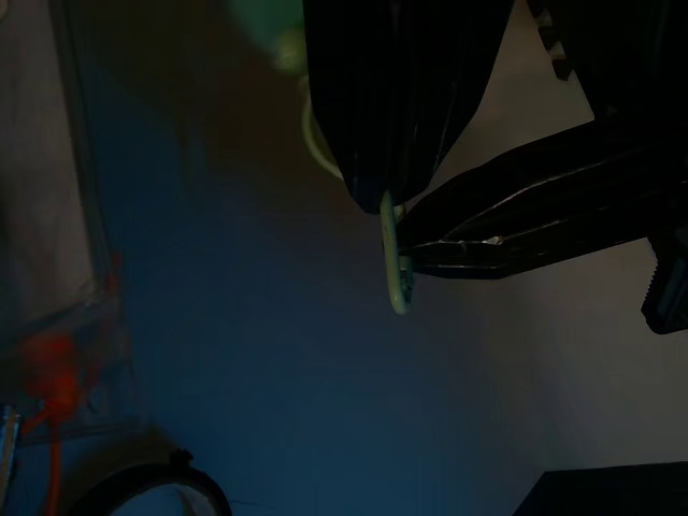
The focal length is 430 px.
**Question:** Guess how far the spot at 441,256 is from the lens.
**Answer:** 105mm.

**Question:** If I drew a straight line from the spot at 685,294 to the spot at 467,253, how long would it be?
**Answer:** 73mm.

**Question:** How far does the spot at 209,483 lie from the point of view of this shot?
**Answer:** 123mm.

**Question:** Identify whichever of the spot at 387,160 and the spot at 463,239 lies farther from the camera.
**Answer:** The spot at 463,239.

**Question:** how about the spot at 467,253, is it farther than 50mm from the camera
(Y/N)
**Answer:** Y.

